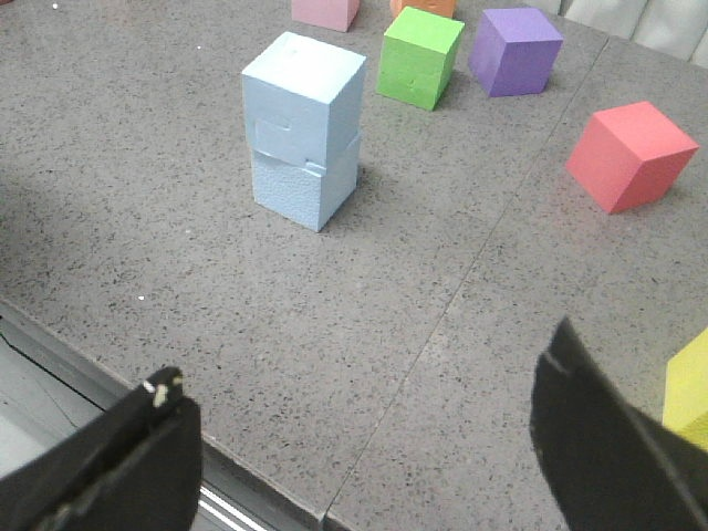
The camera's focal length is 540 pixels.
Given the blue block at pixel (303,85) and the yellow cube at pixel (687,370), the object more distant from the gripper's fingertips is the yellow cube.
to line up with the gripper, the red cube at pixel (631,154) should go in the frame to the left.
The answer for where the yellow cube at pixel (687,370) is vertically in the image relative to the red cube at pixel (631,154) is down.
